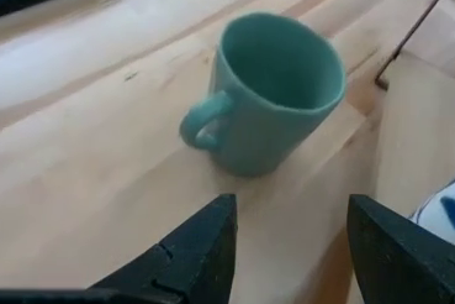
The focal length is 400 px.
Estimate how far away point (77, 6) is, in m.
0.360
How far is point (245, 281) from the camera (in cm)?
27.3
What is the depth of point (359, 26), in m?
0.487
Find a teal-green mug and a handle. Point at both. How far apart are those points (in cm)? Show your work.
Teal-green mug: pixel (279, 77), depth ≈ 31.9 cm
Handle: pixel (213, 108), depth ≈ 24.0 cm
Difference across the image ≈ 5.3 cm
Depth difference = 31.9 − 24.0 = 7.9 cm
Distance = √(difference across the image² + depth difference²) = √(5.3² + 7.9²) = 9.5 cm
